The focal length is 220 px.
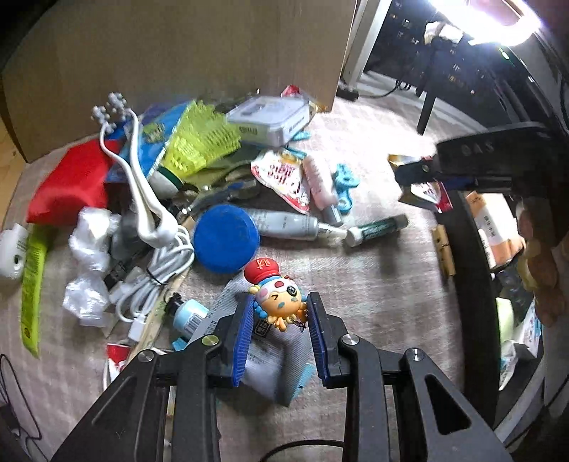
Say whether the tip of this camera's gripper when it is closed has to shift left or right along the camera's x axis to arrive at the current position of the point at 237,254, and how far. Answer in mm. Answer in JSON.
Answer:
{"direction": "left", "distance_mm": 31}

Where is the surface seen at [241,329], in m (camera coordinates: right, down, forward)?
(-0.016, 0.036, 0.083)

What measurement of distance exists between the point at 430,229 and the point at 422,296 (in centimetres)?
8.1

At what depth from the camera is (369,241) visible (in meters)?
0.187

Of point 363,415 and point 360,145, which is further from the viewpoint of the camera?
point 360,145

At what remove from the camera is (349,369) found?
6.3 cm

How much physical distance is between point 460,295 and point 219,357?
24.3cm

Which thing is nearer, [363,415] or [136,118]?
[363,415]

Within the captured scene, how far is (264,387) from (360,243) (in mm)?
133

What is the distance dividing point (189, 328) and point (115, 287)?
0.213 ft

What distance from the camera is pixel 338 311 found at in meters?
0.160

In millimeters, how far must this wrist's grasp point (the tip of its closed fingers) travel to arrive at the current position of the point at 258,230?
57

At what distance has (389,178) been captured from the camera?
0.224m

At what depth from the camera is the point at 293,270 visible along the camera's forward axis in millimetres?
168

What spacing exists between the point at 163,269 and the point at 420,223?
248mm

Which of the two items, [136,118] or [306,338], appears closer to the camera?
[306,338]

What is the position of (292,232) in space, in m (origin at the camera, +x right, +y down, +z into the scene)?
(0.009, -0.006, 0.167)

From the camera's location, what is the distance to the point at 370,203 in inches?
8.06

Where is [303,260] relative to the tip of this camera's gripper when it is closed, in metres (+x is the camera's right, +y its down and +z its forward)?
(0.018, -0.018, 0.042)

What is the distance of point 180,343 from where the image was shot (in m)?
0.122

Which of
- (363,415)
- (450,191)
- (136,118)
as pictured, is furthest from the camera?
(450,191)

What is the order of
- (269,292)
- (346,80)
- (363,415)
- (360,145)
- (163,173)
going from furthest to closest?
(346,80)
(360,145)
(163,173)
(269,292)
(363,415)

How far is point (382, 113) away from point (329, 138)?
0.145m

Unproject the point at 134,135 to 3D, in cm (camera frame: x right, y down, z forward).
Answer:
(-13.7, -9.7, 15.4)

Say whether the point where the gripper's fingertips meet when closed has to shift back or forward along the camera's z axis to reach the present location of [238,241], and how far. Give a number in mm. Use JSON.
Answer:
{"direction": "forward", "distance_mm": 22}

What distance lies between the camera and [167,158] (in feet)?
0.480

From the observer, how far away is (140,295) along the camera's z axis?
12.1cm
